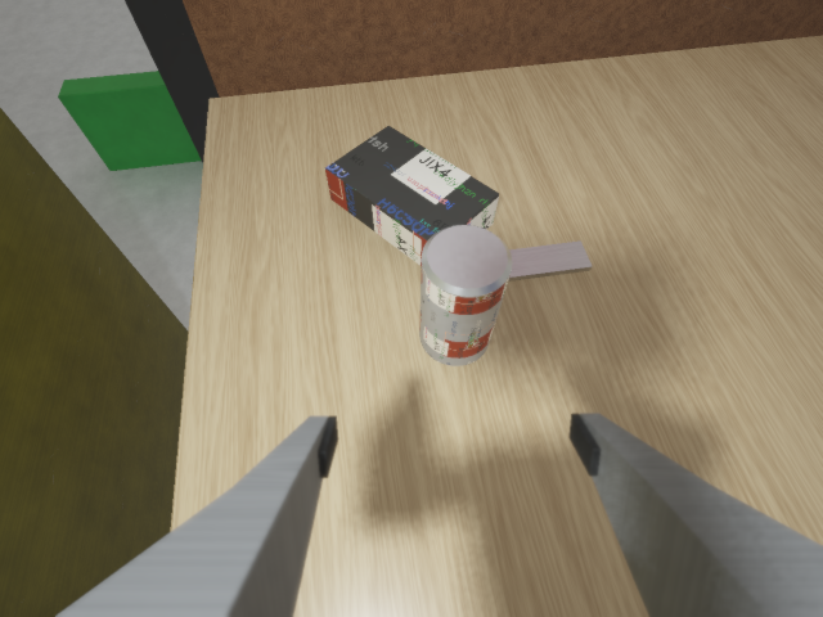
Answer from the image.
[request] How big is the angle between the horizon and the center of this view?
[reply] Approx. 58°
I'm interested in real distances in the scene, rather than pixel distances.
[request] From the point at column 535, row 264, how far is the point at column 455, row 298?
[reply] Approx. 18 cm
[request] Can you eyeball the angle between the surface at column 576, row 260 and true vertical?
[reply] Approx. 90°
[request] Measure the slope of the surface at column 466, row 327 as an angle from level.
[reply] Approx. 90°
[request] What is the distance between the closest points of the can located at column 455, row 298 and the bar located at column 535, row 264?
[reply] Approx. 5 cm
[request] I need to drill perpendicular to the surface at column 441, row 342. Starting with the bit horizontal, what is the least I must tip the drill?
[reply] Approx. 0°
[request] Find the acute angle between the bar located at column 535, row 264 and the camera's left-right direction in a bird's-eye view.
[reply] Approx. 9°
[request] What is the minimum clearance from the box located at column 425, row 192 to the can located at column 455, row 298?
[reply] Approx. 4 cm
